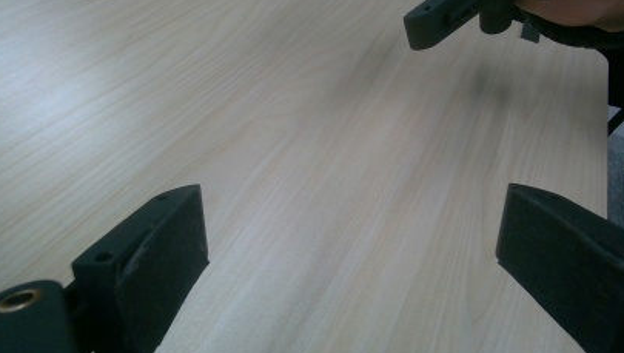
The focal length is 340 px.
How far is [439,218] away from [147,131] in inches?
8.40

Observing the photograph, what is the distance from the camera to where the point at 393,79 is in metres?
0.306

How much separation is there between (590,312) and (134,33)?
0.364m

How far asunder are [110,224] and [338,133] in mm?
164

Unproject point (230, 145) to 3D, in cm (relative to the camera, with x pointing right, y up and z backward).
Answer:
(-5.8, 2.2, -24.1)

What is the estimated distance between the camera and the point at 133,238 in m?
0.066

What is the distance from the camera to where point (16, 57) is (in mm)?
273

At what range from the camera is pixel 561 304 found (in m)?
0.074

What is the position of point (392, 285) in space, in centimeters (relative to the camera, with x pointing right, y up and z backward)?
(4.6, -6.3, -19.2)

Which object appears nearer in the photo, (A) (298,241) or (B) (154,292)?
(B) (154,292)

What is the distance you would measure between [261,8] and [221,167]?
214 millimetres

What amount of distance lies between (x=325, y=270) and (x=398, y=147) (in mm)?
115

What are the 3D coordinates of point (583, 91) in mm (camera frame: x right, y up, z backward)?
(269, 84, -324)

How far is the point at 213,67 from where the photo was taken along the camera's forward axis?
0.291 meters

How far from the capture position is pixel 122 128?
0.240 m

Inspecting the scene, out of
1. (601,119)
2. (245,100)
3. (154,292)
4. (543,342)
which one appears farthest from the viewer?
(601,119)

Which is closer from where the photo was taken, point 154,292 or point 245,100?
point 154,292

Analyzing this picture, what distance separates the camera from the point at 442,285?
0.194 m

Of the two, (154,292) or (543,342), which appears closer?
(154,292)

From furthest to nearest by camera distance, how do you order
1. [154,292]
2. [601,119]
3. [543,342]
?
[601,119], [543,342], [154,292]

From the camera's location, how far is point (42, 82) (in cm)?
26.0

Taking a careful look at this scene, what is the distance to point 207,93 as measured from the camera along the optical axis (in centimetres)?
27.1

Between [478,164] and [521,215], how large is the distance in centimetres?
18.5
